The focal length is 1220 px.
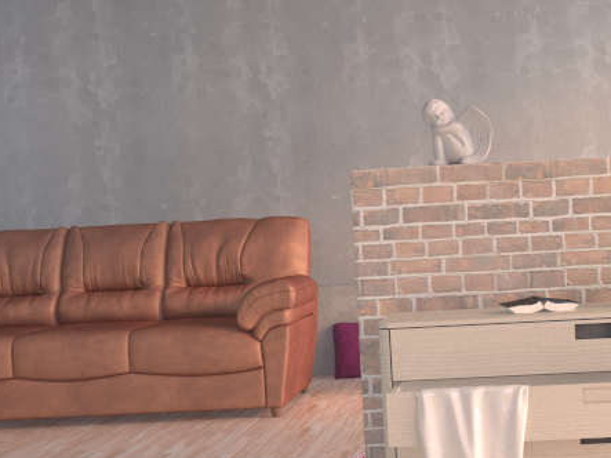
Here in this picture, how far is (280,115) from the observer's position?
24.8 ft

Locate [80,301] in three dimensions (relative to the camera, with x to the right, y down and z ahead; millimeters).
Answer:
(-1163, 381, 6578)

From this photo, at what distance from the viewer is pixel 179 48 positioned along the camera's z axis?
25.1 feet

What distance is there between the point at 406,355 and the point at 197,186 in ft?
14.6

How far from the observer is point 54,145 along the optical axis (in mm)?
7781

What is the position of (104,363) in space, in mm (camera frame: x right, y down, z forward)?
(-941, 636, 5915)

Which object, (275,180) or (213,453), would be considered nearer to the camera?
(213,453)

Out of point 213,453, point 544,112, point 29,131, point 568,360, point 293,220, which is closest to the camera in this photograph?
point 568,360

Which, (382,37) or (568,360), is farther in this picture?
(382,37)

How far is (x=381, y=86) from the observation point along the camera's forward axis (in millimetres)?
7459

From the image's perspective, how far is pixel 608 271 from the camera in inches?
145

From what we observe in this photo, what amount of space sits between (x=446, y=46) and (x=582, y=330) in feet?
14.2

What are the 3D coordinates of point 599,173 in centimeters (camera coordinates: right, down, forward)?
(90, -17, 369)

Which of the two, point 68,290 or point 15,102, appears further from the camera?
point 15,102

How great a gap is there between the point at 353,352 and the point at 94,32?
2541 mm

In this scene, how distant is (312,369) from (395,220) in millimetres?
2956

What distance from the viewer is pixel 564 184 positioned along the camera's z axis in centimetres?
371

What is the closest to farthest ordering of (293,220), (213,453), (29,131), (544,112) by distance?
(213,453) < (293,220) < (544,112) < (29,131)

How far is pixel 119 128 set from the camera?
7.72 meters

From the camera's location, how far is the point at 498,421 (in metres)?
3.08

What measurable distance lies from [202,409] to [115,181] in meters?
2.29

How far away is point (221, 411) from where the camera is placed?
6143 mm

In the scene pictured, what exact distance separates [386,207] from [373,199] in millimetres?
50
